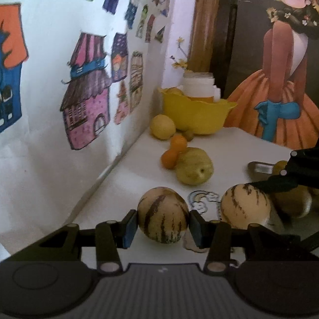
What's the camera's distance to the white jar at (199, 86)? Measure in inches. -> about 16.3 in
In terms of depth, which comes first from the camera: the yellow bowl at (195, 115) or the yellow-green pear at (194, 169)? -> the yellow-green pear
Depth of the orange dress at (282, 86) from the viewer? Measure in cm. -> about 65.2 cm
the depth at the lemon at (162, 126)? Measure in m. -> about 0.390 m
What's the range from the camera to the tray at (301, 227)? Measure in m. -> about 0.200 m
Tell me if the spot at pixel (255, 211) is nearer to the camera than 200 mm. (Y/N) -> Y
